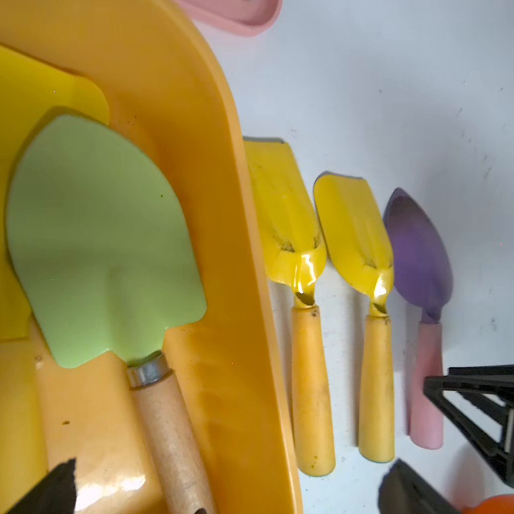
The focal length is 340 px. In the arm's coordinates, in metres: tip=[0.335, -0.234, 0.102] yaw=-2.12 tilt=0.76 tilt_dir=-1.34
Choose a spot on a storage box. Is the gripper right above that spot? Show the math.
Storage box: at (245, 406)
Going straight down, the gripper lands at: (146, 408)
Offset right in the picture ≈ 0.037 m
Offset up in the picture ≈ 0.001 m
Picture right, in the arm's axes = (cos(yaw), sin(yaw)) = (cos(-2.12), sin(-2.12)) = (-0.522, -0.853)
Picture up, in the arm's axes = (-sin(yaw), cos(yaw)) = (0.853, -0.522)
Move = offset right × picture right + offset up × picture up = 0.037 × (-0.522, -0.853) + 0.001 × (0.853, -0.522) = (-0.018, -0.032) m
Target = tip + move = (0.335, -0.234) + (-0.018, -0.032) = (0.317, -0.266) m
Length of the move = √((-0.018)² + (-0.032)²) = 0.037 m
Lined up (within 0.02 m)? 0.037 ≥ 0.02, so no
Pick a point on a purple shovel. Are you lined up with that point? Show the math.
Purple shovel: at (417, 250)
Going straight down, the gripper lands at: (146, 408)
Offset right in the picture ≈ 0.226 m
Offset up in the picture ≈ 0.082 m
Picture right, in the arm's axes = (cos(yaw), sin(yaw)) = (cos(-2.12), sin(-2.12)) = (-0.522, -0.853)
Picture up, in the arm's axes = (-sin(yaw), cos(yaw)) = (0.853, -0.522)
Move = offset right × picture right + offset up × picture up = 0.226 × (-0.522, -0.853) + 0.082 × (0.853, -0.522) = (-0.048, -0.236) m
Target = tip + move = (0.335, -0.234) + (-0.048, -0.236) = (0.287, -0.470) m
Length of the move = √((-0.048)² + (-0.236)²) = 0.241 m
Lined up (within 0.02 m)? 0.241 ≥ 0.02, so no
